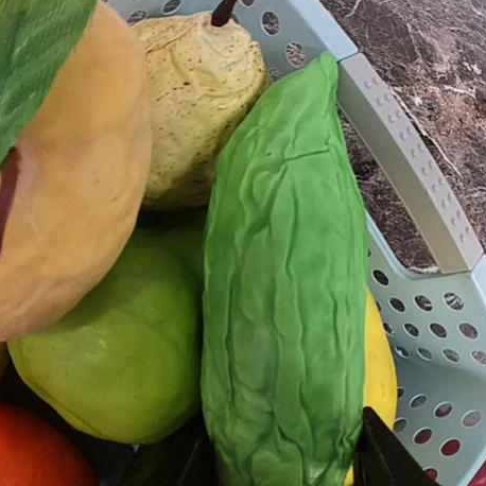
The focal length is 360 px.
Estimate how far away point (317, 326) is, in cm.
7.3
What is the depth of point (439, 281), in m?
0.121
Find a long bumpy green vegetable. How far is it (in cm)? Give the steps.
Location: (284, 260)
Opposite edges: (205, 269), (364, 271)
Span in pixels = sqrt((364 - 205)**2 + (271 - 269)**2) = 159 px
Actual span ~ 3.6 cm
Depth = focal length * actual span / span in pixels = 360 * 3.6 / 159 = 8.2 cm
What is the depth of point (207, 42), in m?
0.082
